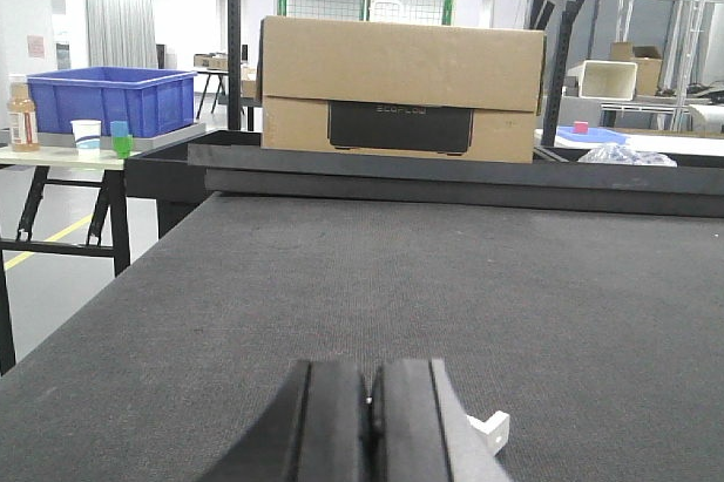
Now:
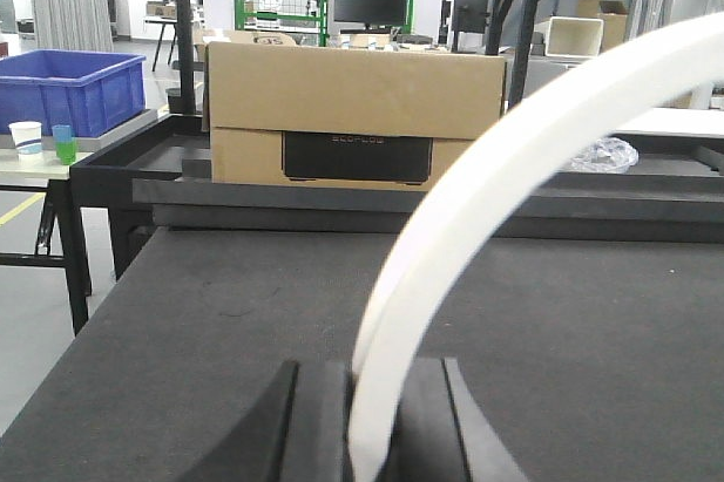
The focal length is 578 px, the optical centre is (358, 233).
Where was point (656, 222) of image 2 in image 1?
[698, 196]
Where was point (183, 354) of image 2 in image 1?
[235, 270]
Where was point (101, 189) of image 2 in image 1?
[152, 180]
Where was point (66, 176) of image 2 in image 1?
[121, 167]
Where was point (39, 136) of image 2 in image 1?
[98, 133]
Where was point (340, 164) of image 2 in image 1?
[383, 136]
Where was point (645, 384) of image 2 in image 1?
[694, 302]
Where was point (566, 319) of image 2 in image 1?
[609, 261]
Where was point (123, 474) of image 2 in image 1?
[182, 336]
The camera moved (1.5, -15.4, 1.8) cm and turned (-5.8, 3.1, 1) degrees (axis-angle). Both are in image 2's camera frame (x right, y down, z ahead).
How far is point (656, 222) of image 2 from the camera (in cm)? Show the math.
Same point in image 1: (698, 196)
Lens distortion: small
Without the rotation = (698, 196) rotated by (5.8, -3.1, -1) degrees = (660, 133)
Parallax in y = 133 - 222 = -89 px
Pixels from centre = 133 - 233 = -100 px
Depth = (focal length · move down - pixels from centre · move ahead) / parallax = (578 · (-15.4) - (-100) · 1.8) / (-89) = (-8901.2 - (-180)) / (-89) = -8721.2 / (-89) = 98.0 cm
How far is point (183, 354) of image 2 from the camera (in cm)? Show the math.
Same point in image 1: (235, 270)
Lens distortion: small
Without the rotation = (235, 270) rotated by (5.8, -3.1, -1) degrees = (202, 214)
Parallax in y = 214 - 354 = -140 px
Pixels from centre = 214 - 233 = -19 px
Depth = (focal length · move down - pixels from centre · move ahead) / parallax = (578 · (-15.4) - (-19) · 1.8) / (-140) = (-8901.2 - (-34.2)) / (-140) = -8867 / (-140) = 63.3 cm
